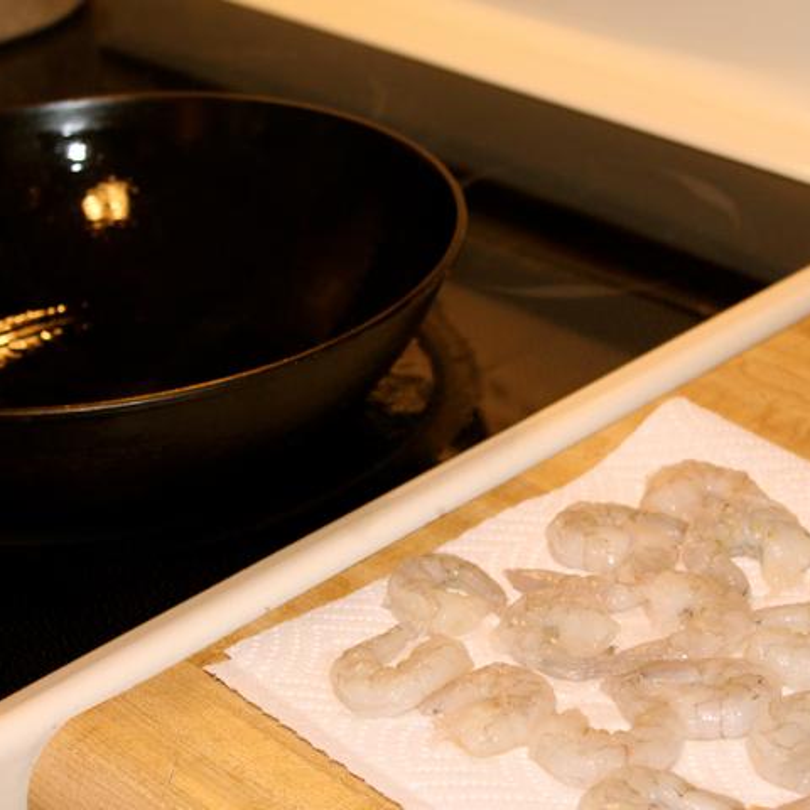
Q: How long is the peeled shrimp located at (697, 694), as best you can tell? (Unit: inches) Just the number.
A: 2.1
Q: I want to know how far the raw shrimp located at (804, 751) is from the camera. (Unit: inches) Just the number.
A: 20.4
